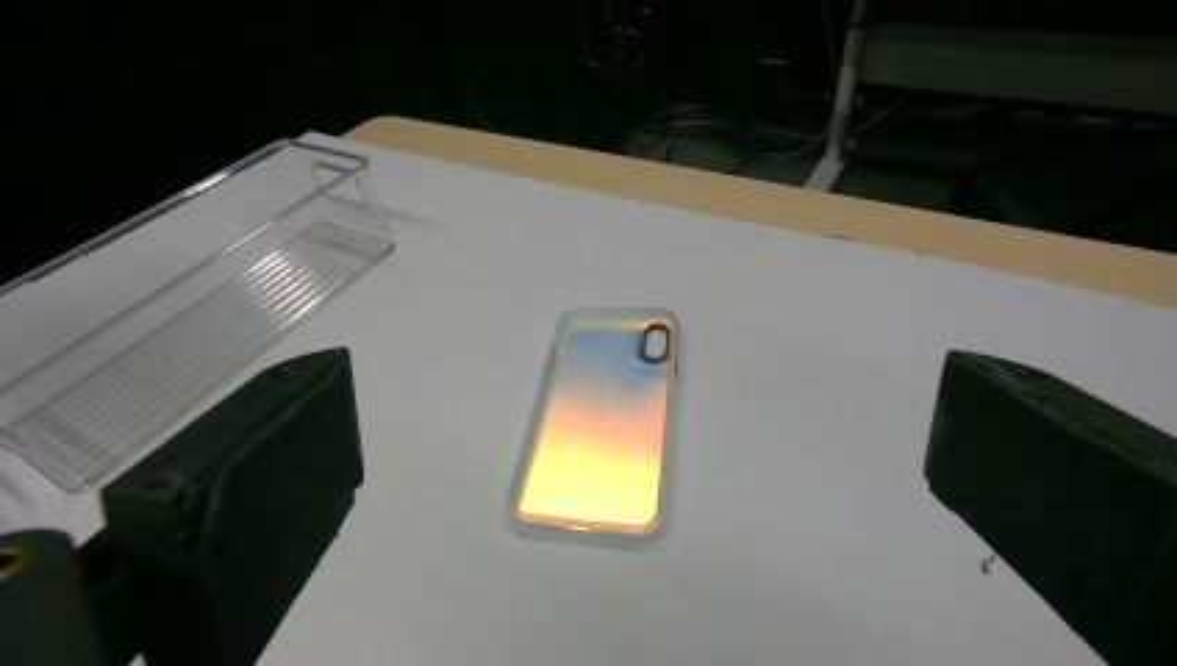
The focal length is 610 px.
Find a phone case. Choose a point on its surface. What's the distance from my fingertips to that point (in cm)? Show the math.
Where the fingertips would meet: pixel (635, 367), depth ~ 11.2 cm
Phone case: pixel (589, 478), depth ~ 29.5 cm
Forward = object depth - fingertip depth = 29.5 - 11.2 = 18.3 cm
Right of the fingertips ~ -0.8 cm
Down from the fingertips ~ 6.5 cm
Straight-line distance = sqrt(forward**2 + right**2 + down**2) = sqrt(18.3**2 + (-0.8)**2 + 6.5**2) = 19.4 cm
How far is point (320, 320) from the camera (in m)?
0.408
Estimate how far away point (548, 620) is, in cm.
24.8
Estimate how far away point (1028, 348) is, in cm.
32.4
